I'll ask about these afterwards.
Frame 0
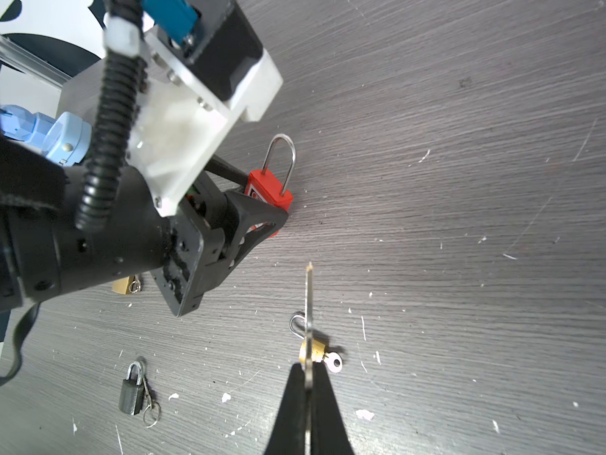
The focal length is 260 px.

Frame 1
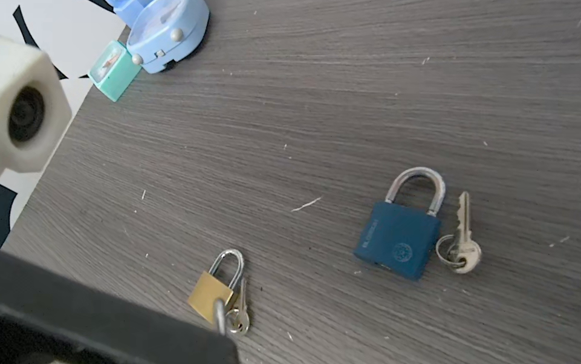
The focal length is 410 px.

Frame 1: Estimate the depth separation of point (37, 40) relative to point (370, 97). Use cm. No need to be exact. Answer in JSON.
{"result_cm": 24}
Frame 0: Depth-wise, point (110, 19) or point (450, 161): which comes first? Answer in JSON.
{"result": "point (110, 19)"}
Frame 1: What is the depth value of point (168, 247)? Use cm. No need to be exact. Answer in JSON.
{"result_cm": 35}
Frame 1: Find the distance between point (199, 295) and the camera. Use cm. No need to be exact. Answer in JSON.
{"result_cm": 30}
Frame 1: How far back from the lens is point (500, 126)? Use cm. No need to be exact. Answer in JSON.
{"result_cm": 26}
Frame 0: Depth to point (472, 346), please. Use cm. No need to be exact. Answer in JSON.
{"result_cm": 17}
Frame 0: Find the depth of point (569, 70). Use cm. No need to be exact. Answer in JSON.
{"result_cm": 17}
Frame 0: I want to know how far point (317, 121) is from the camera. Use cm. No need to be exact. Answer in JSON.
{"result_cm": 26}
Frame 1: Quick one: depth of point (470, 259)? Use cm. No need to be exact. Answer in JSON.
{"result_cm": 23}
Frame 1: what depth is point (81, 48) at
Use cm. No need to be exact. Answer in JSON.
{"result_cm": 61}
